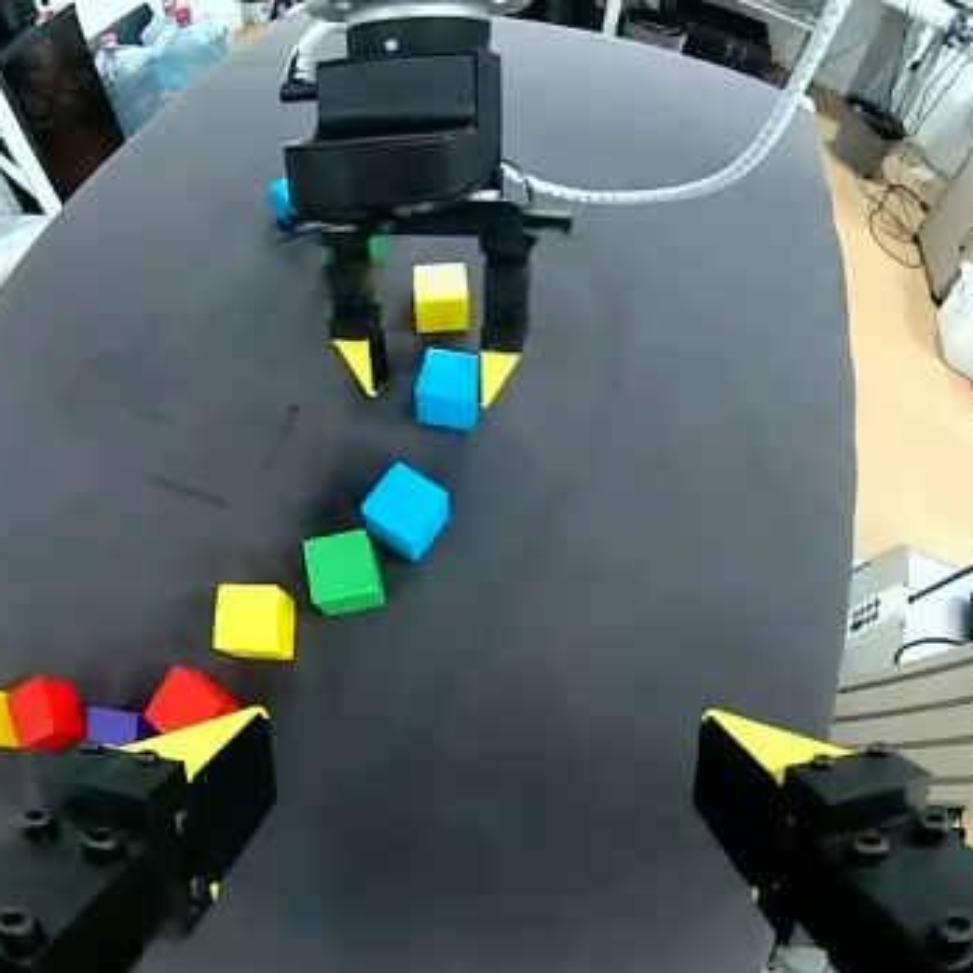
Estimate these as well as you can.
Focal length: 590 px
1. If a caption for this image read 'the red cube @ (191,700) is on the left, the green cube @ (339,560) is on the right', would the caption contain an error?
No.
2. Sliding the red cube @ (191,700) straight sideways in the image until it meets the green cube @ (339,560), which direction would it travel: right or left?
Right.
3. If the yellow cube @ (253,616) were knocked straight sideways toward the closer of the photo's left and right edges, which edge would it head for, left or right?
Left.
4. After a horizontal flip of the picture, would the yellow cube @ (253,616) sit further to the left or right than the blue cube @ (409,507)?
Right.
